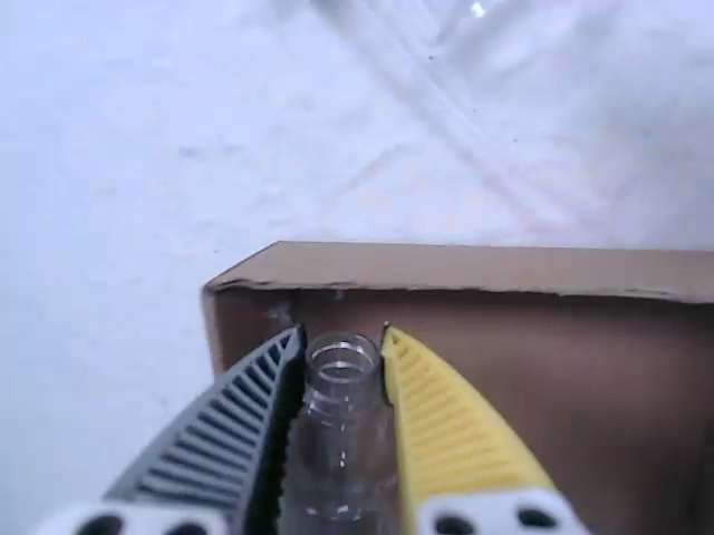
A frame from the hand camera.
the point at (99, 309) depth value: 22 centimeters
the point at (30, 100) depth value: 20 centimeters
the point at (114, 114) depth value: 19 centimeters
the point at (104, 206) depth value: 20 centimeters
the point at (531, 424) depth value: 18 centimeters
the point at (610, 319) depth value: 16 centimeters
